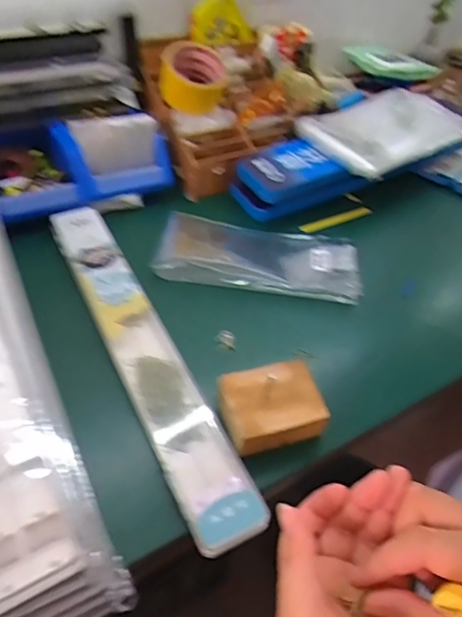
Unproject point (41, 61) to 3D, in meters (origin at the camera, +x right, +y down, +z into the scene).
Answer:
(-0.240, -0.312, 0.602)

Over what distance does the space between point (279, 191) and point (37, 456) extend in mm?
458

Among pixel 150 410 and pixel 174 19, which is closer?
pixel 150 410

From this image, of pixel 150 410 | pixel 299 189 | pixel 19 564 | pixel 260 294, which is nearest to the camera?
pixel 19 564

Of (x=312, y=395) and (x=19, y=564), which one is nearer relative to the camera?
(x=19, y=564)

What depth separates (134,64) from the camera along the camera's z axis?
2.264 ft

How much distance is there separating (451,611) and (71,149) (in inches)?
23.93

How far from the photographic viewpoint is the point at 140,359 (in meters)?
0.483

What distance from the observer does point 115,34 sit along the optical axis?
66.4 centimetres

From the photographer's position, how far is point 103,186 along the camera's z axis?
63.7 cm

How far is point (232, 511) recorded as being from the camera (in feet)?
1.222

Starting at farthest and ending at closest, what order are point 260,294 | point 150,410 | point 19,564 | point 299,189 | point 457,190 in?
point 457,190 > point 299,189 > point 260,294 > point 150,410 > point 19,564

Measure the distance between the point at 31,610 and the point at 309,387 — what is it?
0.911 ft

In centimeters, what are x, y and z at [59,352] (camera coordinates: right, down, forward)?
(-19.2, 4.9, 53.2)

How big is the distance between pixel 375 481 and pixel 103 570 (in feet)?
0.542

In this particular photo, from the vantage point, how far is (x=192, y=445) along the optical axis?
42.5cm

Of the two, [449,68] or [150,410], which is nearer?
[150,410]

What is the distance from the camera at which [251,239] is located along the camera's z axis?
637 millimetres

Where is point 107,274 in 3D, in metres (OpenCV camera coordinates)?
(-0.141, -0.039, 0.542)

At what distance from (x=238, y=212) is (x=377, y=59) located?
0.369 metres

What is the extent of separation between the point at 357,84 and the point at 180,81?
358 mm

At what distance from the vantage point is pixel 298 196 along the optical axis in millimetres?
664

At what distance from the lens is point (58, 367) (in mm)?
523
